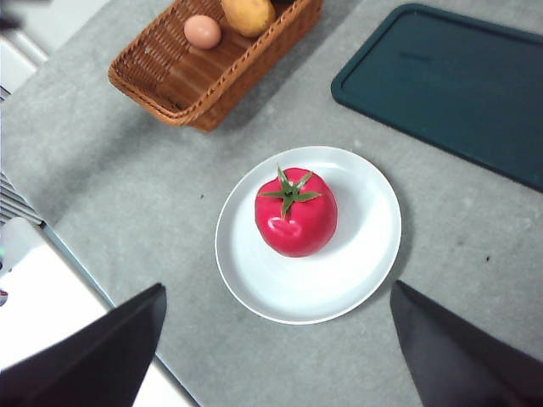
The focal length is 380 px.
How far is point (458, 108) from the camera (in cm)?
39.1
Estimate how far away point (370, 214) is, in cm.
37.2
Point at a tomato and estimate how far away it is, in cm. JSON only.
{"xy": [295, 213], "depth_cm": 33.3}
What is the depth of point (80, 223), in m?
0.50
